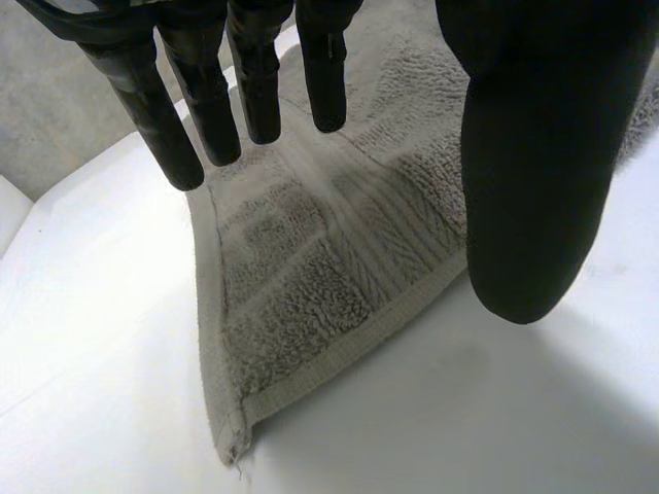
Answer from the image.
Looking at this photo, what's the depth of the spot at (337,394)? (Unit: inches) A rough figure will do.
5 in

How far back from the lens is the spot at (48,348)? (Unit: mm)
230 mm

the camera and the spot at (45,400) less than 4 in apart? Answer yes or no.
no

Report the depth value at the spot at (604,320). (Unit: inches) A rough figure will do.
4 in

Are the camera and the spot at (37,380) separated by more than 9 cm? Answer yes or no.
yes

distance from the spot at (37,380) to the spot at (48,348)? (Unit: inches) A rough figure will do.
1 in

